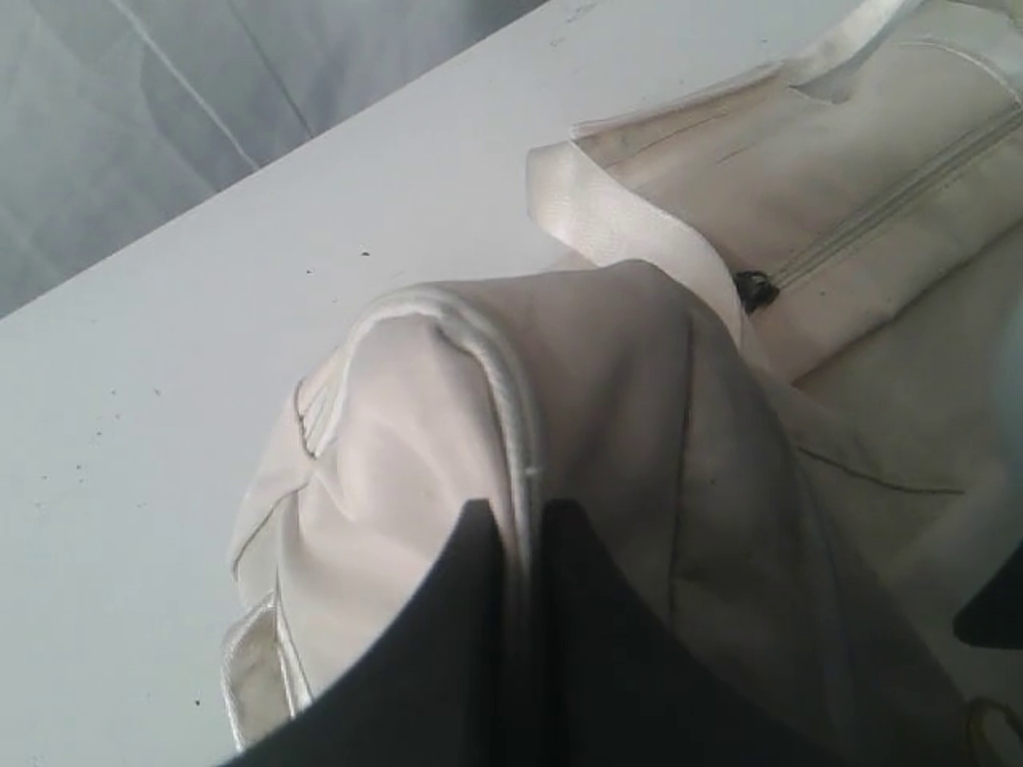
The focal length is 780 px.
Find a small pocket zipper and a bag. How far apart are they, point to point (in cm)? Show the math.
Small pocket zipper: at (758, 294), depth ~ 31.1 cm
Bag: at (825, 238), depth ~ 31.5 cm
Gap in the image plane ~ 3.6 cm
Depth gap = 31.5 - 31.1 = 0.4 cm
Distance = sqrt(gap in the image plane**2 + depth gap**2) = sqrt(3.6**2 + 0.4**2) = 3.6 cm
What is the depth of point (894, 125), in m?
0.33
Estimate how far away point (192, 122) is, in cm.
53.7
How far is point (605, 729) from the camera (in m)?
0.06
